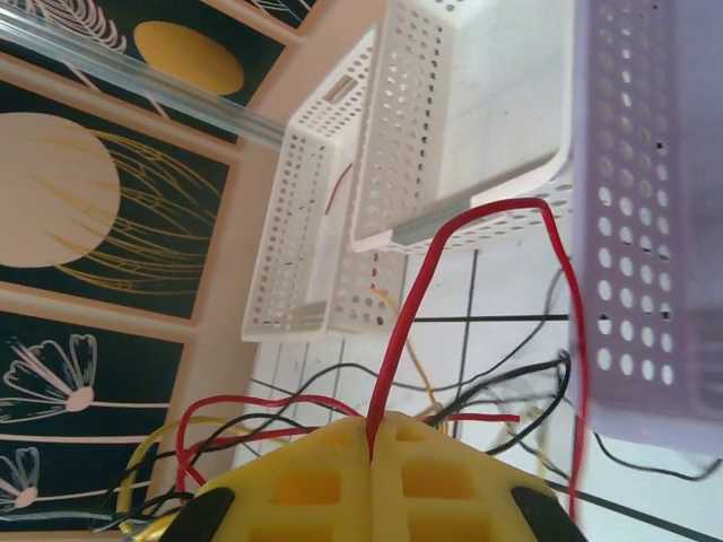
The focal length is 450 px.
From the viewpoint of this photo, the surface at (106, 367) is 727mm away.
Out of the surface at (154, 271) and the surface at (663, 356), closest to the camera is the surface at (663, 356).
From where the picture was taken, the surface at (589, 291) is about 184mm away.
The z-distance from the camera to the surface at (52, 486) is 673mm.
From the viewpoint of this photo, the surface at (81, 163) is 742mm away.
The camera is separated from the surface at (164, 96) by 808mm.
